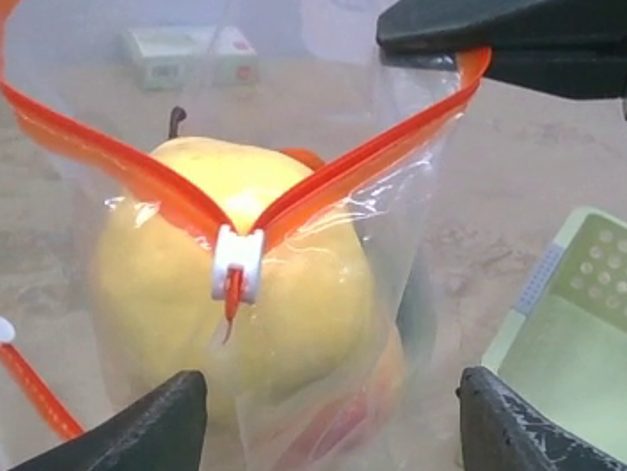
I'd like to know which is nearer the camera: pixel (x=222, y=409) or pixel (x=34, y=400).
Pixel (x=222, y=409)
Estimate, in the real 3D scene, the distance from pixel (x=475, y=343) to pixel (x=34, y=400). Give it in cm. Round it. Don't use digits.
Twenty-nine centimetres
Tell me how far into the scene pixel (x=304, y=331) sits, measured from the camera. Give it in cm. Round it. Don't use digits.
Seventeen centimetres
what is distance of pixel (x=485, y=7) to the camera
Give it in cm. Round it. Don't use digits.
Twenty-one centimetres
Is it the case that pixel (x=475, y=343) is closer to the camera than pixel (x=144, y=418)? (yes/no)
No
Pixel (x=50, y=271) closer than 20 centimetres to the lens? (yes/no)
No
